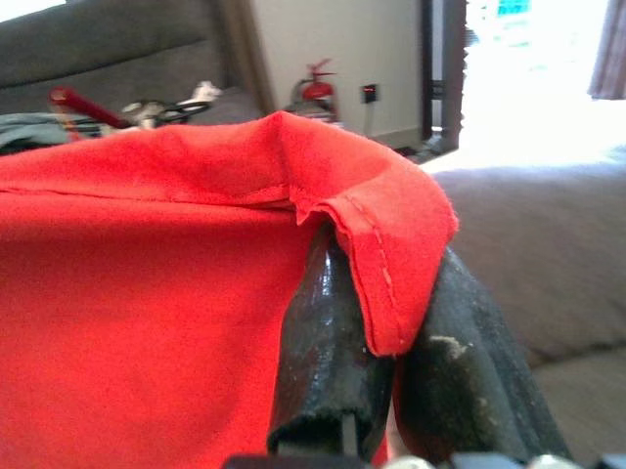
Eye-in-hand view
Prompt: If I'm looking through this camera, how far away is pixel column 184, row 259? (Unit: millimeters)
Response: ~106 mm

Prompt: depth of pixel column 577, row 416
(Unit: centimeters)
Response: ~38.6 cm

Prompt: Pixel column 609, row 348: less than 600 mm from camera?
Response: yes

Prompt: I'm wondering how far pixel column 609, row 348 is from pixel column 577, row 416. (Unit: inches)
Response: ~4.0 in

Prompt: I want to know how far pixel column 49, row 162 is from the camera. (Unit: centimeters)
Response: ~10.5 cm

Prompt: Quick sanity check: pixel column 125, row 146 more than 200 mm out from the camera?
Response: no

